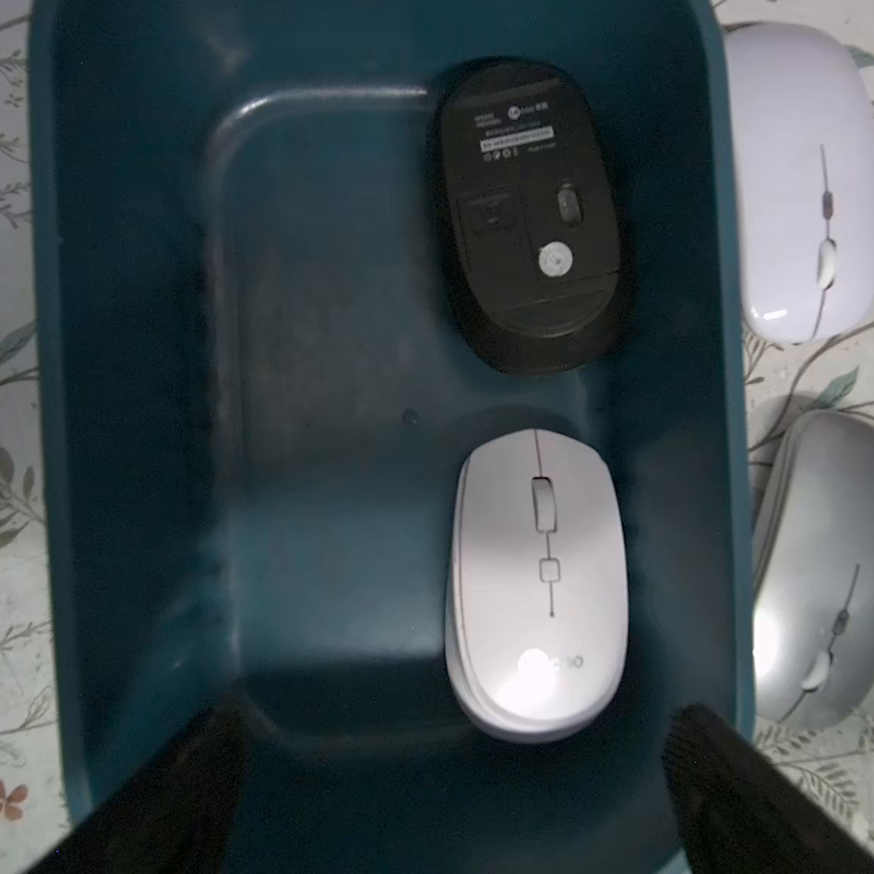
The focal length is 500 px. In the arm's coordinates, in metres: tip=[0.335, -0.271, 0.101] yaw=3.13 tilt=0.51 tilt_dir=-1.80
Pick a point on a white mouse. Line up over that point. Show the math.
White mouse: at (535, 635)
Spot straight below the gripper: (419, 605)
Offset right in the image ≈ 0.034 m
Offset up in the image ≈ -0.002 m
Image right, in the arm's axes = (cos(yaw), sin(yaw)) = (cos(3.13), sin(3.13)) = (-1.000, 0.012)
Image up, in the arm's axes = (-sin(yaw), cos(yaw)) = (-0.012, -1.000)
Move = offset right · image right + offset up · image up = 0.034 · (-1.000, 0.012) + (-0.002) · (-0.012, -1.000) = (-0.034, 0.002) m
Target = tip + move = (0.335, -0.271) + (-0.034, 0.002) = (0.301, -0.269) m
Length of the move = √((-0.034)² + 0.002²) = 0.034 m
Lined up already (within 0.02 m)? 0.034 ≥ 0.02, so no
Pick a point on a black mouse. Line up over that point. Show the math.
Black mouse: at (525, 191)
Spot straight below the gripper: (419, 605)
Offset right in the image ≈ 0.031 m
Offset up in the image ≈ 0.124 m
Image right, in the arm's axes = (cos(yaw), sin(yaw)) = (cos(3.13), sin(3.13)) = (-1.000, 0.012)
Image up, in the arm's axes = (-sin(yaw), cos(yaw)) = (-0.012, -1.000)
Move = offset right · image right + offset up · image up = 0.031 · (-1.000, 0.012) + 0.124 · (-0.012, -1.000) = (-0.032, -0.124) m
Target = tip + move = (0.335, -0.271) + (-0.032, -0.124) = (0.303, -0.395) m
Length of the move = √((-0.032)² + (-0.124)²) = 0.128 m
Lined up already (within 0.02 m)? 0.128 ≥ 0.02, so no
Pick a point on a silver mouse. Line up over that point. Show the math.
Silver mouse: at (838, 523)
Spot straight below the gripper: (419, 605)
Offset right in the image ≈ 0.144 m
Offset up in the image ≈ 0.027 m
Image right, in the arm's axes = (cos(yaw), sin(yaw)) = (cos(3.13), sin(3.13)) = (-1.000, 0.012)
Image up, in the arm's axes = (-sin(yaw), cos(yaw)) = (-0.012, -1.000)
Move = offset right · image right + offset up · image up = 0.144 · (-1.000, 0.012) + 0.027 · (-0.012, -1.000) = (-0.144, -0.025) m
Target = tip + move = (0.335, -0.271) + (-0.144, -0.025) = (0.191, -0.296) m
Length of the move = √((-0.144)² + (-0.025)²) = 0.146 m
Lined up already (within 0.02 m)? 0.146 ≥ 0.02, so no
